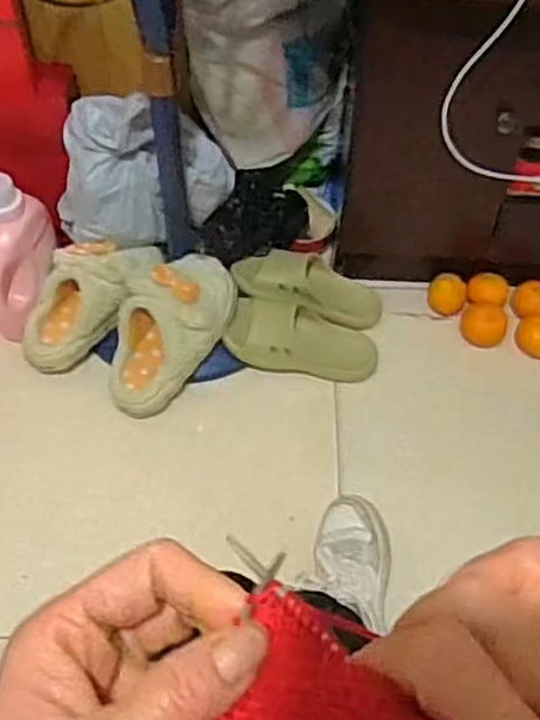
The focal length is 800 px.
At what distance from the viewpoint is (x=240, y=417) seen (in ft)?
4.13

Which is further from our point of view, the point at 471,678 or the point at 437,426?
the point at 437,426

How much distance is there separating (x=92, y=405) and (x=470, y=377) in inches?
23.48

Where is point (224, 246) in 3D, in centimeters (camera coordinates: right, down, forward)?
(-7.1, -17.5, 124.5)

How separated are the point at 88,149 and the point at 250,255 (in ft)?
0.98

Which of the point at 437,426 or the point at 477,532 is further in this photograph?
the point at 437,426

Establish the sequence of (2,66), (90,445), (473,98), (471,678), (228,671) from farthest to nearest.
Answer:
(90,445) → (2,66) → (473,98) → (228,671) → (471,678)

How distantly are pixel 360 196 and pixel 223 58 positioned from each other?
27.7cm

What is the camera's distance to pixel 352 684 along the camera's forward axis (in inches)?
7.77

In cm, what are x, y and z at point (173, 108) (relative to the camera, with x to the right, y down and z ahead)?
(-12.8, -33.3, 106.1)

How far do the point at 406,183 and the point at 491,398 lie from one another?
14.14 inches

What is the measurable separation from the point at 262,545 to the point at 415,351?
1.344 feet

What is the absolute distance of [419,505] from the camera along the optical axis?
1124 mm

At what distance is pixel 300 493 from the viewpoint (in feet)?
3.78

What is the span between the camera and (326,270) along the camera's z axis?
1331 millimetres

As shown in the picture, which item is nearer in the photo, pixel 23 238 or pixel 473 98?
pixel 473 98

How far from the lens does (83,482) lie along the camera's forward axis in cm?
117.3

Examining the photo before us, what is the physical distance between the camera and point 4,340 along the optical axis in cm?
129.9

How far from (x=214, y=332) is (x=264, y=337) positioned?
0.07 metres

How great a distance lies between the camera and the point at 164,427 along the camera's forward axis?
1253 mm

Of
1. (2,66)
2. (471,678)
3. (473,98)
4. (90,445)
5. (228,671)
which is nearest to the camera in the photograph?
(471,678)

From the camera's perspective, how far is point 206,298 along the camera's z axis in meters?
1.17

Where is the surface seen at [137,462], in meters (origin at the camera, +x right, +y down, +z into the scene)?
(-0.198, 0.153, 1.210)
